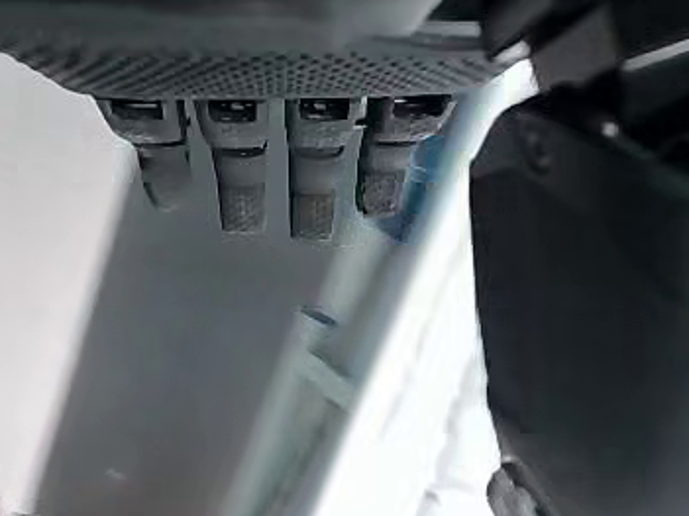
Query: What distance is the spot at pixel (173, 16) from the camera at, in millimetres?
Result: It's about 61 millimetres away.
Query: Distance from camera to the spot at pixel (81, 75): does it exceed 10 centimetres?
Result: no
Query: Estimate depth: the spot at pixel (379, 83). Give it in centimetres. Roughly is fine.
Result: Approximately 8 centimetres.
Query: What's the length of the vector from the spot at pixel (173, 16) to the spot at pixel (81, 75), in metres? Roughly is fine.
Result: 0.03 metres
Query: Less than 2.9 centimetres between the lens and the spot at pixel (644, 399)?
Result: no
